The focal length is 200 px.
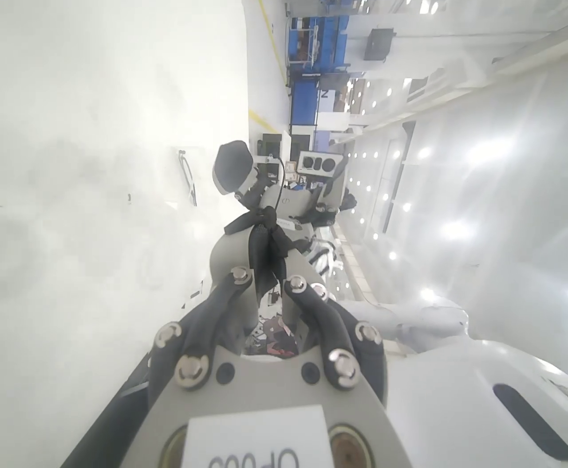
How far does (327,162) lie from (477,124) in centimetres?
558.0

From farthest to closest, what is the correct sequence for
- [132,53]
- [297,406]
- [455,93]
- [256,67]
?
1. [455,93]
2. [256,67]
3. [132,53]
4. [297,406]

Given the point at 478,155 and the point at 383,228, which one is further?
the point at 383,228

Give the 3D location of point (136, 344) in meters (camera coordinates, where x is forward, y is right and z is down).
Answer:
(0.259, -0.178, 0.147)

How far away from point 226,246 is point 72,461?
0.572m

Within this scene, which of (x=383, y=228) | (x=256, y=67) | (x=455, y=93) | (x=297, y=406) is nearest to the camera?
(x=297, y=406)

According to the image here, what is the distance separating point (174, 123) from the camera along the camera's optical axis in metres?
0.301

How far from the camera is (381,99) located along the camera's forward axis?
550.4cm

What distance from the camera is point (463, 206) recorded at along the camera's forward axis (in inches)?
152.26

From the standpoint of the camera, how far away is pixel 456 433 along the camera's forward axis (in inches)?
9.54

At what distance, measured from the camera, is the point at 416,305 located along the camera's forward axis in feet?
1.571

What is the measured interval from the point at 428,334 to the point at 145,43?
0.709m

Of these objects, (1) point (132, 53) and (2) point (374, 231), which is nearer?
(1) point (132, 53)

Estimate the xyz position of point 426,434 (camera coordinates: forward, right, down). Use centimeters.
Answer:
(25.1, 19.4, 25.6)

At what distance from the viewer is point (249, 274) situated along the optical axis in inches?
3.69

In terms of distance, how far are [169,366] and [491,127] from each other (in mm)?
5658

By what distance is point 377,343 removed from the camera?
0.069 metres

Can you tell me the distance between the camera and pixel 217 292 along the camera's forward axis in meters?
0.087

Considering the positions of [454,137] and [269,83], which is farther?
[454,137]

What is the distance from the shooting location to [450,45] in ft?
13.109

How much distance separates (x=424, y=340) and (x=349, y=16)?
622.0 centimetres

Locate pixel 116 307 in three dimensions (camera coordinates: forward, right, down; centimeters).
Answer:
(22.3, -17.7, 8.5)

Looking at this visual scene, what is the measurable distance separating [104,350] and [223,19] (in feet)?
2.011
